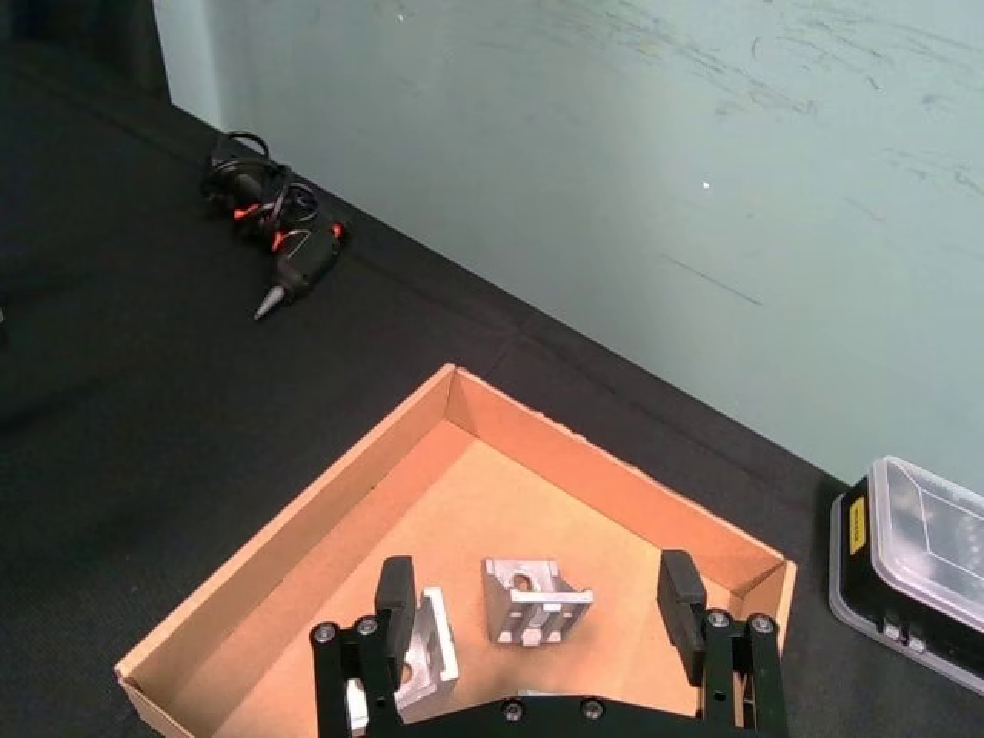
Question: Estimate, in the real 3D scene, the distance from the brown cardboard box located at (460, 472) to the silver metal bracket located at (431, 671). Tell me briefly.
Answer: Best guess: 12.0 cm.

